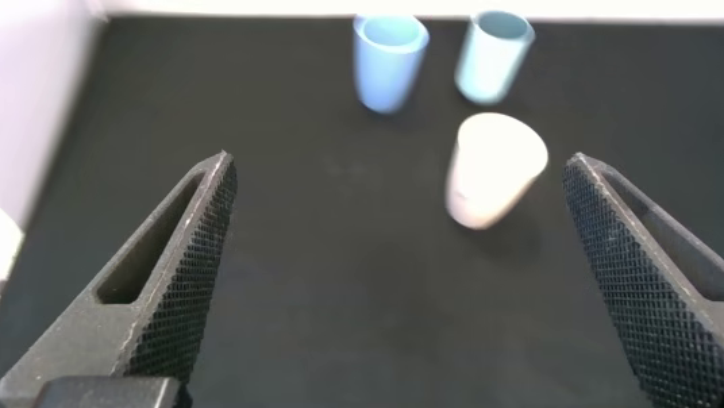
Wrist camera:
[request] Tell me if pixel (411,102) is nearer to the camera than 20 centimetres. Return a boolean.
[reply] false
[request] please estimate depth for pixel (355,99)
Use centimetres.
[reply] 56.1
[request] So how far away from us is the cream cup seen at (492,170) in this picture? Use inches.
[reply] 15.6
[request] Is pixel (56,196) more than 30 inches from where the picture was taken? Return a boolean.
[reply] false
